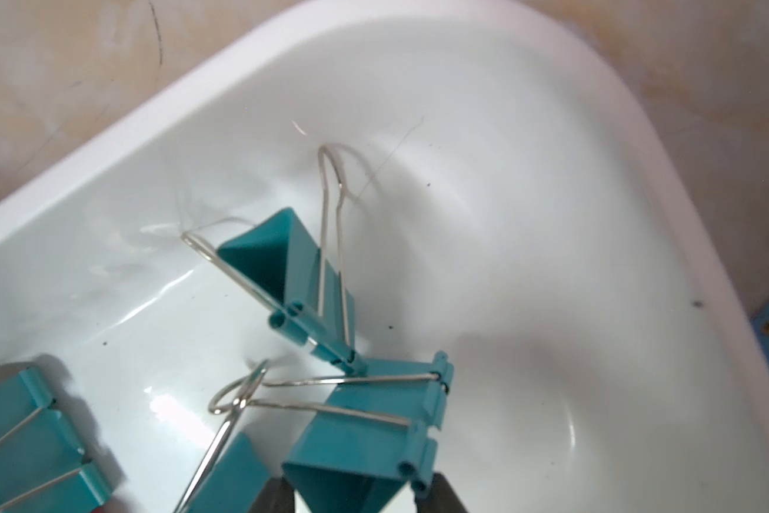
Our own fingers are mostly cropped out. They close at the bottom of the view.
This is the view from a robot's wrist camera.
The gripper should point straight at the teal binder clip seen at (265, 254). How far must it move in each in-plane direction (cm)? left: 2.1, up: 5.1
